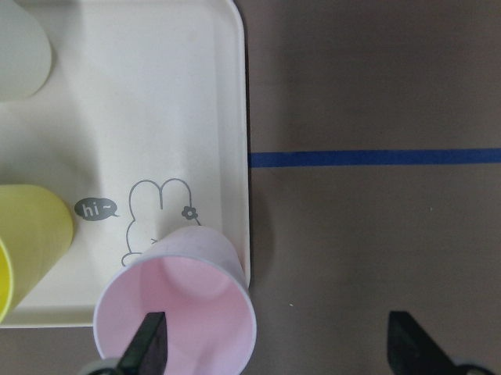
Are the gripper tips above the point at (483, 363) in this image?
Yes.
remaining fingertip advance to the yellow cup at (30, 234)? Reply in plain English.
3.2 cm.
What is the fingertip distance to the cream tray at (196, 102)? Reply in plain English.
roughly 14.4 cm
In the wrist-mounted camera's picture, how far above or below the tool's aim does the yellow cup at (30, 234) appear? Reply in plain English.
Roughly 3.0 cm up.
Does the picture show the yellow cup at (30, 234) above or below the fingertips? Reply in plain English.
In the picture, the yellow cup at (30, 234) is above the fingertips.
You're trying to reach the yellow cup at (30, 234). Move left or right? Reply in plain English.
The yellow cup at (30, 234)? left.
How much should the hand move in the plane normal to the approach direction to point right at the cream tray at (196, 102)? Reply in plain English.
Move the gripper 4.9 cm left and 10.4 cm up.
